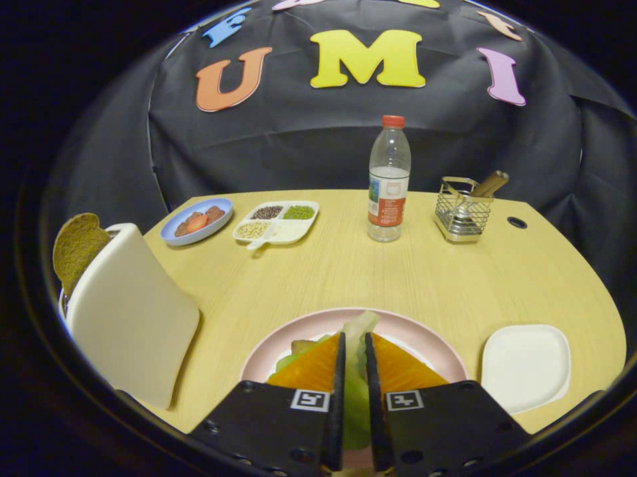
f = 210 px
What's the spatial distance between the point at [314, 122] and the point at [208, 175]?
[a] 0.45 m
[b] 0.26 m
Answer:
[a]
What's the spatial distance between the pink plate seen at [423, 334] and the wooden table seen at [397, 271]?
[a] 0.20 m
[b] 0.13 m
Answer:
[b]
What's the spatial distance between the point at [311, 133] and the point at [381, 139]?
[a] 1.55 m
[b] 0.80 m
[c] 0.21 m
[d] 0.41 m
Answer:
[d]
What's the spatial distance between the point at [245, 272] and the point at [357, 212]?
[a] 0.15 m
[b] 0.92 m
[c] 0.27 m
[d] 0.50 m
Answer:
[c]
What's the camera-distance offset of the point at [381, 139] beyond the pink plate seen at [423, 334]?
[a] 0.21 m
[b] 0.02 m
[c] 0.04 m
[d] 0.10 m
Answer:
[d]
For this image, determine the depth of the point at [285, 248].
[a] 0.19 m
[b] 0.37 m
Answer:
[b]
